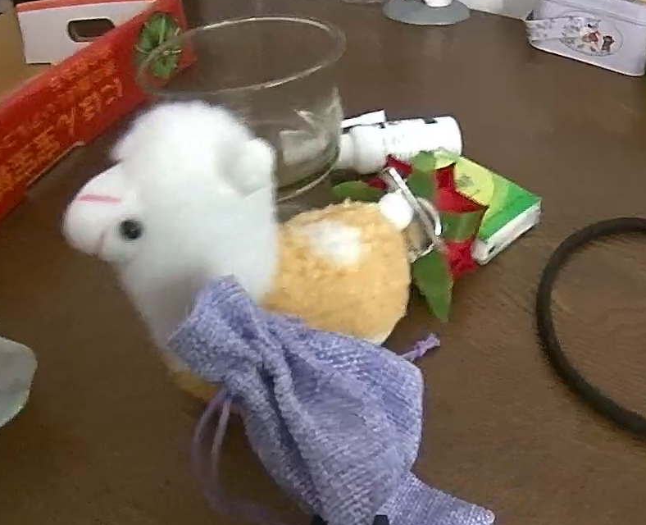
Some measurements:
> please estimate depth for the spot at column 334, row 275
The camera is 21.8 centimetres from the spot at column 334, row 275.
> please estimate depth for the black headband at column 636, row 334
The camera is 24.7 centimetres from the black headband at column 636, row 334.
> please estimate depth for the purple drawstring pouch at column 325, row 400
The camera is 13.7 centimetres from the purple drawstring pouch at column 325, row 400.
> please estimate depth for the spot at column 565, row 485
The camera is 19.8 centimetres from the spot at column 565, row 485.
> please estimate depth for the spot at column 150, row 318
The camera is 19.0 centimetres from the spot at column 150, row 318.
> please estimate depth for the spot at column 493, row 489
The camera is 20.0 centimetres from the spot at column 493, row 489.
